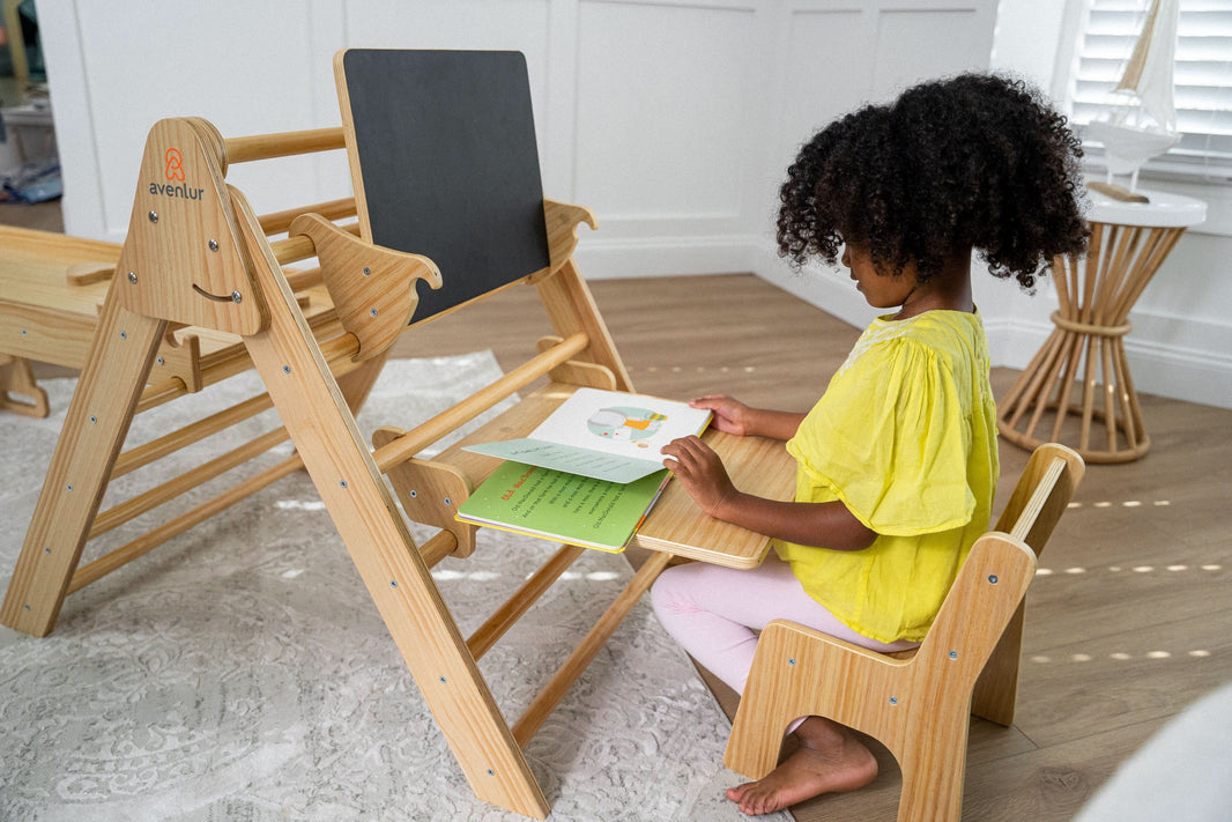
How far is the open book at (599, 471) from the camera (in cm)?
106.2
